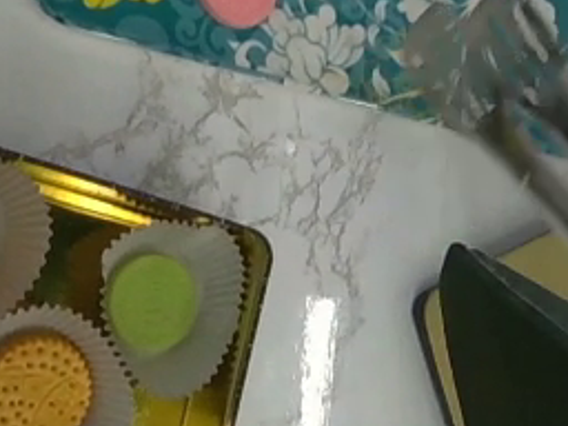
**Question:** Suppose the green cookie stays put and the tan biscuit gets nudged toward it. Seen from the camera, does the tan biscuit slide left or right?
**Answer:** Right

**Question:** If you average the pixel positions of the tan biscuit and the green cookie, is the result to the right or left of the tan biscuit?
**Answer:** Right

**Question:** Treating the picture as a map oriented with north at the top, which is further south: the tan biscuit or the green cookie?
**Answer:** The tan biscuit

**Question:** With a gradient filter shading the lower part of the frame, which of the green cookie or the tan biscuit receives heavier shading?
**Answer:** The tan biscuit

